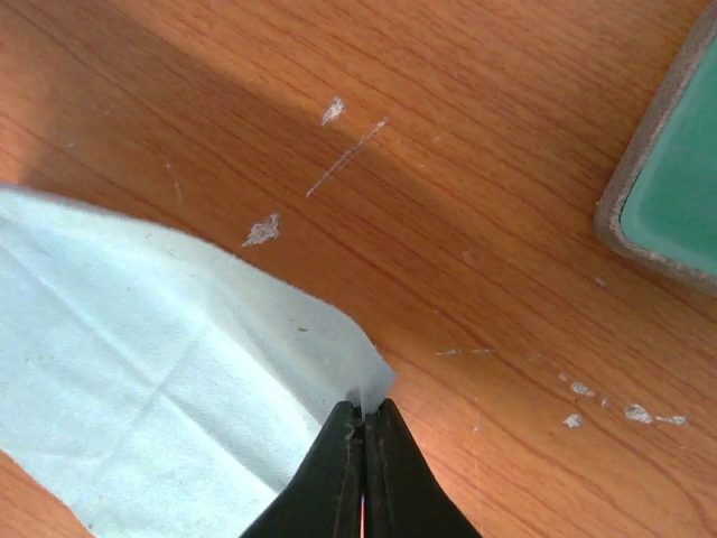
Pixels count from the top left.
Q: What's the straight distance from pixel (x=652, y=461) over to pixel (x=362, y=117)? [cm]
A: That's roughly 12.2cm.
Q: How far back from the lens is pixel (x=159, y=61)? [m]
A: Estimated at 0.124m.
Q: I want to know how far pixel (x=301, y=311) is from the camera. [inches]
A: I'd say 4.9in.
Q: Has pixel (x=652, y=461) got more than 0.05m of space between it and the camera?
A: Yes.
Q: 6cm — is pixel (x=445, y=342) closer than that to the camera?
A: No.
